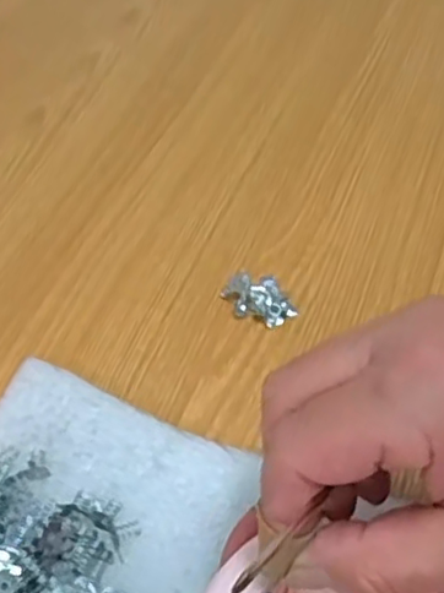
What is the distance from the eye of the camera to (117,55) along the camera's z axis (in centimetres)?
53.9

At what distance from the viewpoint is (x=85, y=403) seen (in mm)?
333

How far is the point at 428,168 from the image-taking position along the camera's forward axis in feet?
1.44

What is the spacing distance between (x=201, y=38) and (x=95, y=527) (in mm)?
385

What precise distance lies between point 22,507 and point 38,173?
9.34 inches

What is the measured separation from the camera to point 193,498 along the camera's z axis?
0.991ft

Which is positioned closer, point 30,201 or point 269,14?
point 30,201

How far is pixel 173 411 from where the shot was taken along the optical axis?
339 millimetres

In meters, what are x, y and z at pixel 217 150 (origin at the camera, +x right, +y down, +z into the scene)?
(-0.003, -0.092, 0.463)

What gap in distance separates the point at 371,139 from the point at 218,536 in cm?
26.9

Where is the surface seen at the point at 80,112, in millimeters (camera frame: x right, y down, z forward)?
(-97, -126, 502)

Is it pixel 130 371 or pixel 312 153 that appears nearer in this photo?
pixel 130 371

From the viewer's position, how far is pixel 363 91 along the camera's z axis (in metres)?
0.49

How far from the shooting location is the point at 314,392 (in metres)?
0.22

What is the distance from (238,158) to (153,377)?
0.17 meters

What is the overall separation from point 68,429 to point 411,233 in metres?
0.21

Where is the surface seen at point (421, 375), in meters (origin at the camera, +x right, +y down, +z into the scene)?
(0.051, 0.020, 0.195)

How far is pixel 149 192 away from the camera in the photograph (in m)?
0.44

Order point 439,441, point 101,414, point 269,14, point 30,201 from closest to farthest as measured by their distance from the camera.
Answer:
point 439,441
point 101,414
point 30,201
point 269,14

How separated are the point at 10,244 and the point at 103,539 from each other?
0.636 feet

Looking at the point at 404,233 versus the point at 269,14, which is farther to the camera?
the point at 269,14

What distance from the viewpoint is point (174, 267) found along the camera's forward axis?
40.0cm

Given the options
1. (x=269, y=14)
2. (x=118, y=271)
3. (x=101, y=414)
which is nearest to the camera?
(x=101, y=414)
